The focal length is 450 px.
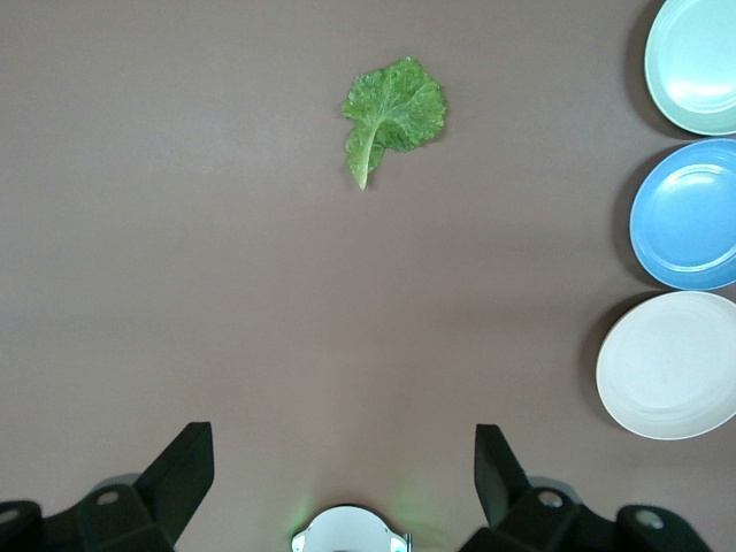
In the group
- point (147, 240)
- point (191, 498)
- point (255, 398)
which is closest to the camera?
point (191, 498)

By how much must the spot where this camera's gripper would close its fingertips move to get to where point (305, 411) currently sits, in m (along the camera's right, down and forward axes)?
(-0.093, 0.140, 0.527)

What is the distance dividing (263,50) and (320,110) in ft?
0.343

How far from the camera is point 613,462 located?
27.19 inches

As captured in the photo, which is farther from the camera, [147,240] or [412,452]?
[412,452]

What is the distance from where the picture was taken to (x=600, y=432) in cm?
68.0

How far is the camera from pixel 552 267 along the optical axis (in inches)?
24.63

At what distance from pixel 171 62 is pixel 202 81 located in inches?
1.82

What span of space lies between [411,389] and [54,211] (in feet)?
1.906

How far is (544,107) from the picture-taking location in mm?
579

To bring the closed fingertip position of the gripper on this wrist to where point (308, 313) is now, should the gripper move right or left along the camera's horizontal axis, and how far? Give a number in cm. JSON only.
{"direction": "left", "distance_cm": 8.2}

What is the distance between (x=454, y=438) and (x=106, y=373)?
553 mm

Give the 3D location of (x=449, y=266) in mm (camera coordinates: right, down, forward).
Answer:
(109, -21, 631)

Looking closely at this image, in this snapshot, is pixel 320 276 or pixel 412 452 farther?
pixel 412 452

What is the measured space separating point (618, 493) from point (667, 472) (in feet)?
0.269

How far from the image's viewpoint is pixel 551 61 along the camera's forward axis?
566 millimetres

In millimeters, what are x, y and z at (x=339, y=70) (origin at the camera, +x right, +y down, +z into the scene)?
(-41, -274, 578)

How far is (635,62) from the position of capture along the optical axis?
0.562 metres

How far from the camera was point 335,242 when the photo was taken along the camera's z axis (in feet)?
2.065

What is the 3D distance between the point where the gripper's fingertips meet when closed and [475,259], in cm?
49.8

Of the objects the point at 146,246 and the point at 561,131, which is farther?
the point at 146,246

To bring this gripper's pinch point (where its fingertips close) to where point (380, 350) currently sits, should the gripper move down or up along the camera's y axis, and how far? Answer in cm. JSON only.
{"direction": "down", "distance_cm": 4.0}

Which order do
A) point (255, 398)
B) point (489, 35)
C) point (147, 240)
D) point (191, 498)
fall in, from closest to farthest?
1. point (191, 498)
2. point (489, 35)
3. point (147, 240)
4. point (255, 398)

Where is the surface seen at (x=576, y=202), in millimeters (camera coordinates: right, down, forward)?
(279, -106, 605)

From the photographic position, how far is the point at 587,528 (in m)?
0.100

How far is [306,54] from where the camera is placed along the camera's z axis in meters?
0.575

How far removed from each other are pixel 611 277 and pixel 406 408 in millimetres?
353
